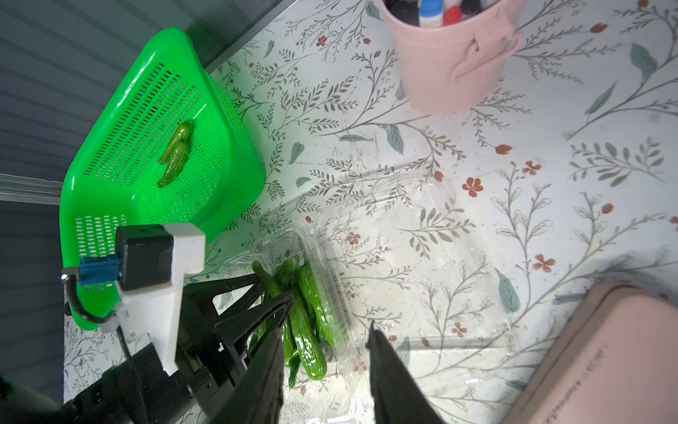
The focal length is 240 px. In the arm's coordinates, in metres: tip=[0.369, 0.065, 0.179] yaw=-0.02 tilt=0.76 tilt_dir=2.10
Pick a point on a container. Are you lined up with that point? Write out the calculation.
Container: pixel (453, 59)
Spot straight below the gripper: (329, 343)
Offset right in the picture: about 0.056 m
Offset up in the picture: about 0.160 m
Picture right, in the arm's axes = (cos(yaw), sin(yaw)) = (cos(-0.02), sin(-0.02)) = (1.000, -0.020)
Picture up, in the arm's axes = (-sin(yaw), cos(yaw)) = (0.020, 1.000)
Move = offset right * picture right + offset up * picture up = 0.056 * (1.000, -0.020) + 0.160 * (0.020, 1.000) = (0.059, 0.159) m
Goal = tip + move = (0.369, 0.065) + (0.059, 0.159) = (0.428, 0.224) m
Distance to move = sqrt(0.059^2 + 0.159^2) = 0.170 m
Lined up (within 0.02 m)? 0.170 >= 0.02, so no
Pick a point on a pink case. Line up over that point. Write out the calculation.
Pink case: pixel (606, 377)
Spot straight below the gripper: (329, 343)
Offset right in the picture: about 0.132 m
Offset up in the picture: about -0.041 m
Picture right, in the arm's axes = (cos(yaw), sin(yaw)) = (cos(-0.02), sin(-0.02)) = (1.000, -0.020)
Picture up, in the arm's axes = (-sin(yaw), cos(yaw)) = (0.020, 1.000)
Move = offset right * picture right + offset up * picture up = 0.132 * (1.000, -0.020) + (-0.041) * (0.020, 1.000) = (0.131, -0.044) m
Goal = tip + move = (0.369, 0.065) + (0.131, -0.044) = (0.500, 0.021) m
Distance to move = sqrt(0.131^2 + (-0.044)^2) = 0.138 m
Lined up already (within 0.02 m)? 0.138 >= 0.02, so no
